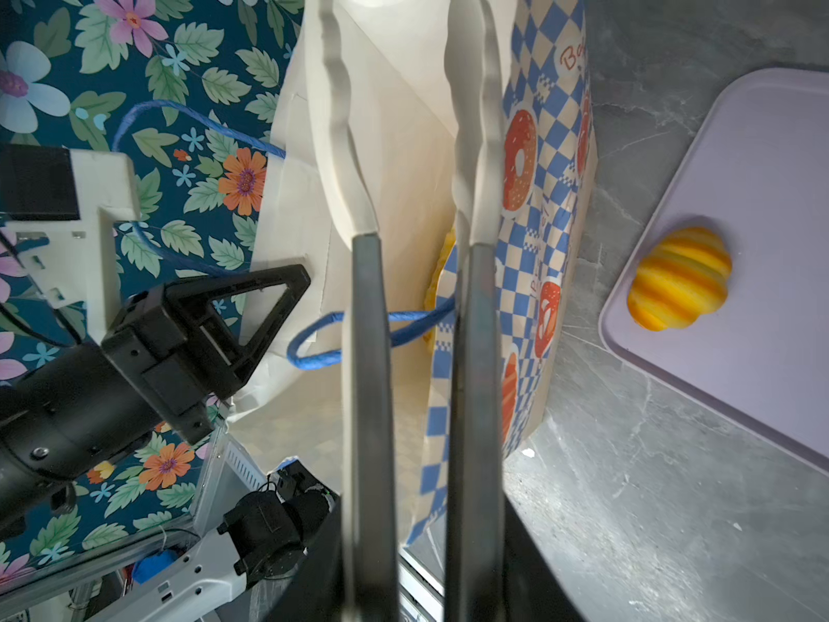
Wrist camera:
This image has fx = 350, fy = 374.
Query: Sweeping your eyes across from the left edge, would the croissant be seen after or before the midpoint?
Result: after
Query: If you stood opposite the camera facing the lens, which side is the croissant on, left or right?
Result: left
